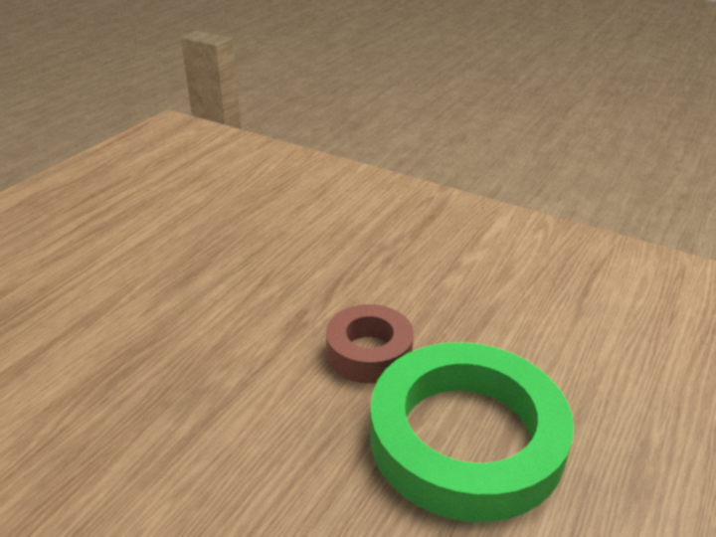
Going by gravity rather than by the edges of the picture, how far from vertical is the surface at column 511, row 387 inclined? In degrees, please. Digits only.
0

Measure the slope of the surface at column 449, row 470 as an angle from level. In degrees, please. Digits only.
0

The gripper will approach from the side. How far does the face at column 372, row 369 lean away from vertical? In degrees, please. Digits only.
0

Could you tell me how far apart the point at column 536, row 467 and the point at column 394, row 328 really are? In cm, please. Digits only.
13.7

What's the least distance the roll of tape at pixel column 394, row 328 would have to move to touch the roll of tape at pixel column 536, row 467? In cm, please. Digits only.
0.6

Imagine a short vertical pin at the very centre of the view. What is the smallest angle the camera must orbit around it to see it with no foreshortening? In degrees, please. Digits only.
36

